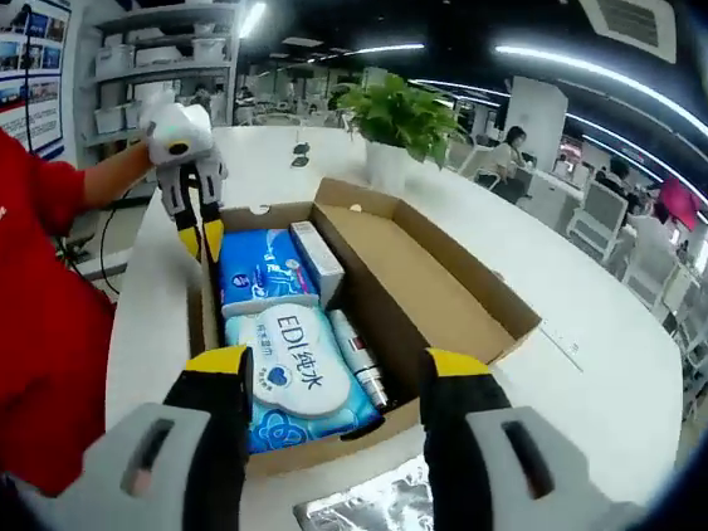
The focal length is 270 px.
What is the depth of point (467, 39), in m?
2.88
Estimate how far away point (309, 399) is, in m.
0.16
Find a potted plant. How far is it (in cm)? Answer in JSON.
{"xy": [403, 125], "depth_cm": 65.3}
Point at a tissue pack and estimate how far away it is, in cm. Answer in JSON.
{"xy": [263, 273], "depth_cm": 27.3}
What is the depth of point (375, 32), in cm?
358.6
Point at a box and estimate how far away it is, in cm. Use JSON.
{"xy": [320, 259], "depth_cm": 29.9}
